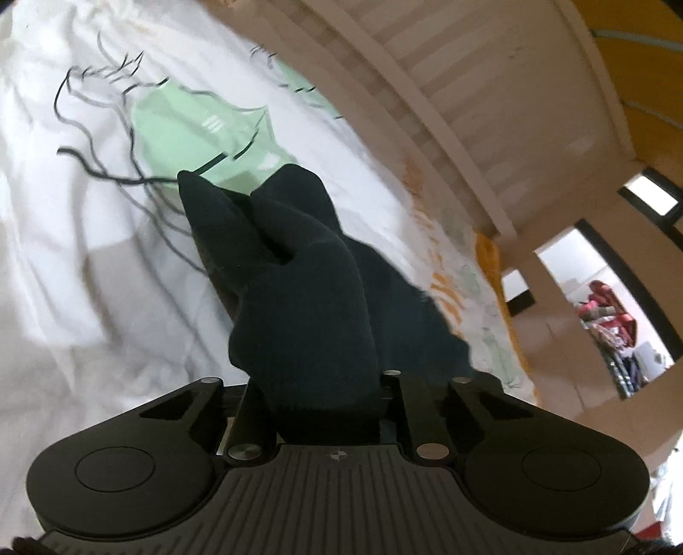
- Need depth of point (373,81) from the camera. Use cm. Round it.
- That's 86 centimetres.
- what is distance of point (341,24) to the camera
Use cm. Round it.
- Maybe 71 centimetres.
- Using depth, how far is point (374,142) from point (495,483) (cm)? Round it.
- Roughly 80 centimetres.
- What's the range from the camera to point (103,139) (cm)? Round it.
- The camera is 13 centimetres from point (103,139).
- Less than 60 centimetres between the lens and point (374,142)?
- no
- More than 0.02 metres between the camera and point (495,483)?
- yes
